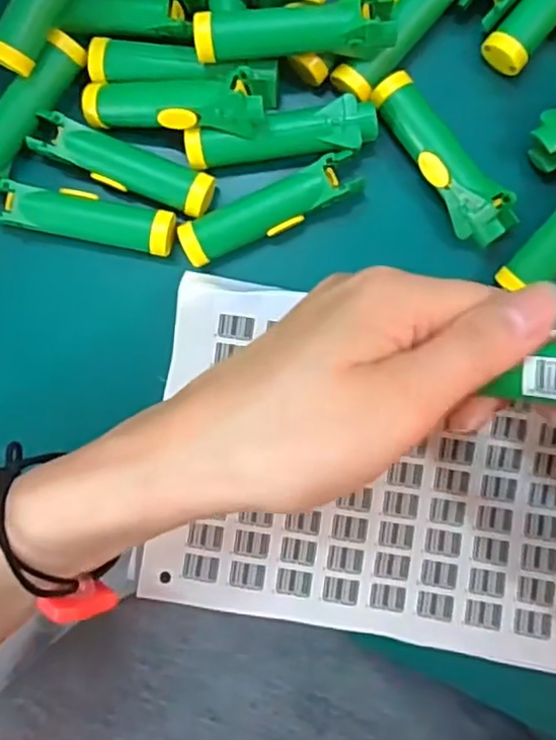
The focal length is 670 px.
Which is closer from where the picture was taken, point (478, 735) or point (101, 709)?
point (101, 709)

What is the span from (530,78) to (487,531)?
0.197 metres

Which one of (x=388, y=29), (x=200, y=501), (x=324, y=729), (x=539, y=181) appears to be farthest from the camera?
(x=324, y=729)

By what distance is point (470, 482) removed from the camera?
29.5 centimetres

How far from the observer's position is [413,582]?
29.8 cm

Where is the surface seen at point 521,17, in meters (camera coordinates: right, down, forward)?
(0.104, -0.150, 0.271)

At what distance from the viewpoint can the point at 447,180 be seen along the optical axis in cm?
27.2

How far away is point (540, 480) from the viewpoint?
29.4 centimetres

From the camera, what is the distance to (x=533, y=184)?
0.940 feet

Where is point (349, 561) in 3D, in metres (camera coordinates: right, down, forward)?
(0.030, 0.080, 0.297)

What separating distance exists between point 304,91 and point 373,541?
200 mm

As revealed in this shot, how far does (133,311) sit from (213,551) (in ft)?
0.367

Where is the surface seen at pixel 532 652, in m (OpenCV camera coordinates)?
(0.105, 0.116, 0.295)

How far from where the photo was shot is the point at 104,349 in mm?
318

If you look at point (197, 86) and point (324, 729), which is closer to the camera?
point (197, 86)

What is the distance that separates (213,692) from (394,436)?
0.224m

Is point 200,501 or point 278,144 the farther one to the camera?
point 278,144

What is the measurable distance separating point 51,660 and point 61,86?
0.252m

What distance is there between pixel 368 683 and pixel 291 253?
23.6cm

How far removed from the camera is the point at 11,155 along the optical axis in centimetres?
28.4

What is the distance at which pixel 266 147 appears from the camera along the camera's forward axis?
27.4cm

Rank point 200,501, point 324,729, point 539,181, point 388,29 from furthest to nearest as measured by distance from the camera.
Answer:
point 324,729, point 539,181, point 388,29, point 200,501

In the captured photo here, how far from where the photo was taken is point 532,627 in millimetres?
295
